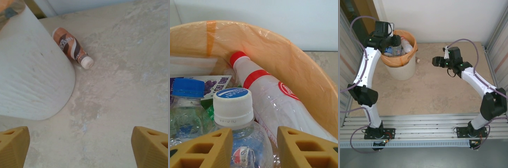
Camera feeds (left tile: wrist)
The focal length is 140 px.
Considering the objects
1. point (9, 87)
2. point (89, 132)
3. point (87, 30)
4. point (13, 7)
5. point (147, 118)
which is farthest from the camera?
point (87, 30)

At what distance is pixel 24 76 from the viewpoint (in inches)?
8.74

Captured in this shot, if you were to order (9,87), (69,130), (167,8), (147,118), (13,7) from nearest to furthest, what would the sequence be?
(13,7) < (9,87) < (147,118) < (69,130) < (167,8)

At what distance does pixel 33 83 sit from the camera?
0.24 m

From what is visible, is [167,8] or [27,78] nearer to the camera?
[27,78]

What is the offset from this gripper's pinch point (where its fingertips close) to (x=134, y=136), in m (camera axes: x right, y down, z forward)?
(0.035, 0.001, -0.003)

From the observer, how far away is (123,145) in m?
0.28

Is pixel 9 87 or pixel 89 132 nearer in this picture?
pixel 9 87

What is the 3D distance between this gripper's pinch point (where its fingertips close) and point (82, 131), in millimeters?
243

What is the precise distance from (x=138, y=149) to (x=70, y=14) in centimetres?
55.2

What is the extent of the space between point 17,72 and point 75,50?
0.671 ft

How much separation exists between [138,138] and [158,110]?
0.736 feet

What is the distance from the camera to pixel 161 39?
33.4 centimetres

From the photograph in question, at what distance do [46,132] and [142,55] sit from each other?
0.31 metres

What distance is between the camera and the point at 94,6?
497 mm

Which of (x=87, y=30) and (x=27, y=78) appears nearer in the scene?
(x=27, y=78)

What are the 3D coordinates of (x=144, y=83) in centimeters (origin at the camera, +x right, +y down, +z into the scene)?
(13.3, 0.0, 30.9)

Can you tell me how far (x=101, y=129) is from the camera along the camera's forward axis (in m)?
0.31

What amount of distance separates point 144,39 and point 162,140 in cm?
33.6

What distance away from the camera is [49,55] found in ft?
0.87

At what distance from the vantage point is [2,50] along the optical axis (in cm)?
17.8

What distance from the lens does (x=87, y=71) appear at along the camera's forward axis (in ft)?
1.27

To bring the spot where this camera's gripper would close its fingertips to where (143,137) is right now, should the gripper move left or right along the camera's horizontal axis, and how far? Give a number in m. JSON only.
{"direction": "right", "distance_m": 0.036}

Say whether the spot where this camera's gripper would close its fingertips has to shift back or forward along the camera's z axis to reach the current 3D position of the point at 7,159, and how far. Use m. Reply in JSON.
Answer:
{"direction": "back", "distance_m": 0.027}

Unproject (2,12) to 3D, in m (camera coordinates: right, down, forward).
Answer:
(-0.098, -0.085, 0.160)

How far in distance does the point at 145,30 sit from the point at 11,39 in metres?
0.33

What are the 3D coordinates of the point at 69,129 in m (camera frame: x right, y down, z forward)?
(-0.035, 0.113, 0.339)
